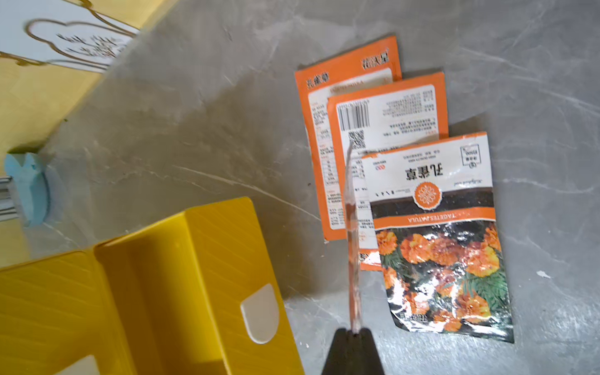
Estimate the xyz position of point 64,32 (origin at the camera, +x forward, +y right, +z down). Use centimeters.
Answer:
(43.8, -31.4, -19.8)

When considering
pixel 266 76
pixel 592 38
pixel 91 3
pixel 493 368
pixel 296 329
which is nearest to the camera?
pixel 592 38

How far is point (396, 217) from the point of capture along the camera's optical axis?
0.872ft

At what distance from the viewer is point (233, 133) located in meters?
0.374

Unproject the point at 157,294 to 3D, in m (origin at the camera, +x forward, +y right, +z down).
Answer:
(0.353, -0.158, 0.113)

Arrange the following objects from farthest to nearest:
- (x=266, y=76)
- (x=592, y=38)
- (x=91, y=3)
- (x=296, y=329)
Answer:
(x=91, y=3) → (x=296, y=329) → (x=266, y=76) → (x=592, y=38)

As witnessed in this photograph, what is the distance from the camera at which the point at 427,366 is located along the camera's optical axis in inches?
10.90

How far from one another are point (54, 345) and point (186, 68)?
0.307m

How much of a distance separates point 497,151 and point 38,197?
79.0 centimetres

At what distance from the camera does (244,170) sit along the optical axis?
372mm

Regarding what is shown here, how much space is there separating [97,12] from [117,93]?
0.107 metres

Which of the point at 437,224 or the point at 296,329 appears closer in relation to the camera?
the point at 437,224

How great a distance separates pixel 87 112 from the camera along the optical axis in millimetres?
542

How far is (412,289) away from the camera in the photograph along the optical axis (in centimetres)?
26.9

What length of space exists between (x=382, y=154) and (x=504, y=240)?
131 millimetres

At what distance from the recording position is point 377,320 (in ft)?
0.990

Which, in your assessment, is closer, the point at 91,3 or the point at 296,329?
the point at 296,329

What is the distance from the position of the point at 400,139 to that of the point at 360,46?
0.314ft

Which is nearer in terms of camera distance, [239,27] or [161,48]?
[239,27]

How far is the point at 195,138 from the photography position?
0.411 meters

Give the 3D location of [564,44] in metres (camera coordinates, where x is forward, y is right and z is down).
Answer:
(0.182, 0.202, -0.103)

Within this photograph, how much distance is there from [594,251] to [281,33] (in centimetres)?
35.1

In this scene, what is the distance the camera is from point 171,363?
0.355 m
